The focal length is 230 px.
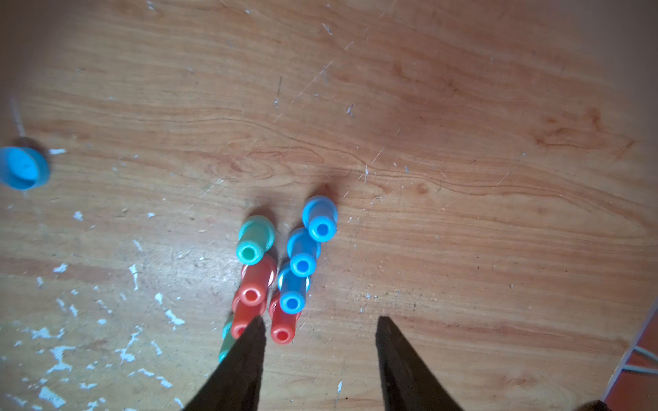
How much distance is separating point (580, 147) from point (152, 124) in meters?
0.32

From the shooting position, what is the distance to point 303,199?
17.7 centimetres

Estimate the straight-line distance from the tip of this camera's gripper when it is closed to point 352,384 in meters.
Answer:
0.17

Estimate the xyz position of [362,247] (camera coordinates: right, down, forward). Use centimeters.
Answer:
(3.3, 3.6, 19.0)

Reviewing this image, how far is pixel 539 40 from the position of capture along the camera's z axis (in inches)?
6.36

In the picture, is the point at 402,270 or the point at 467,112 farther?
the point at 402,270

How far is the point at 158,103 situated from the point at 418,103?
179mm

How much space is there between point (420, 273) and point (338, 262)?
74 millimetres

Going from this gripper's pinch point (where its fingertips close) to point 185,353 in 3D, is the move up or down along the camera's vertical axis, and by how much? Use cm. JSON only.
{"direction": "down", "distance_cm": 7.4}

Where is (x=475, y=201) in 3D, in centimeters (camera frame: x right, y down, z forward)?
(12.5, 0.1, 18.8)

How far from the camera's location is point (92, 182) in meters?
0.16

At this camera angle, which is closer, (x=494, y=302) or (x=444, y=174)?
(x=444, y=174)

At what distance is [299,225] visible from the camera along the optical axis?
0.18 meters

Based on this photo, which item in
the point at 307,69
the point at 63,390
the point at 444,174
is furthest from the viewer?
the point at 63,390

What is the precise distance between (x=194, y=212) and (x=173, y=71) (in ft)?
0.29

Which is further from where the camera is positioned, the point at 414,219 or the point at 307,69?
the point at 414,219

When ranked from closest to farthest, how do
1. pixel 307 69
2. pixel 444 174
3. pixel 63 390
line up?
1. pixel 307 69
2. pixel 444 174
3. pixel 63 390

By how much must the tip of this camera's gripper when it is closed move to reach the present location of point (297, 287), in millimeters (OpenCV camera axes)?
(-18, 5, 64)

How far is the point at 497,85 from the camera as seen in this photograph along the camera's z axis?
16.7cm

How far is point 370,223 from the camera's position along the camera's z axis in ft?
0.61

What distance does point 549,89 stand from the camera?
17.0 cm

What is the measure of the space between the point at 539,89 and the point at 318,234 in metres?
0.19

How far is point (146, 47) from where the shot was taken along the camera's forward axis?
146 mm

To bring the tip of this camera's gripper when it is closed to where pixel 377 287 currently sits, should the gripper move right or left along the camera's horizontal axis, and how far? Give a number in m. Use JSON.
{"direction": "right", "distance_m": 0.047}

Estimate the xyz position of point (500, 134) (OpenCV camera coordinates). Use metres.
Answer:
(0.136, -0.047, 0.176)

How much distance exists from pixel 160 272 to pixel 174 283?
0.01 meters

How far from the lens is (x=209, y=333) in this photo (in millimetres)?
199
